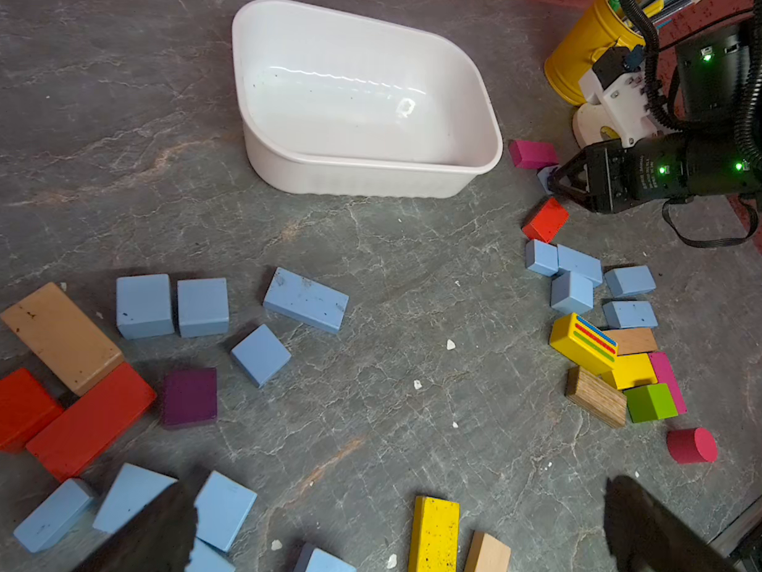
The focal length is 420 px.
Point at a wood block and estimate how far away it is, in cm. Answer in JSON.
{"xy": [53, 327], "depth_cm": 24.0}
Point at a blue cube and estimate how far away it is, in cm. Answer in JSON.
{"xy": [143, 293], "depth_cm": 26.6}
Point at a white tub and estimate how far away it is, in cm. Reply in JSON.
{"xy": [365, 105], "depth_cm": 44.3}
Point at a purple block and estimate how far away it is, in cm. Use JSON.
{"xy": [189, 388], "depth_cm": 25.4}
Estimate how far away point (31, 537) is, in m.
0.202
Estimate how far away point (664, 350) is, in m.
0.479
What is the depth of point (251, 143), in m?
0.328
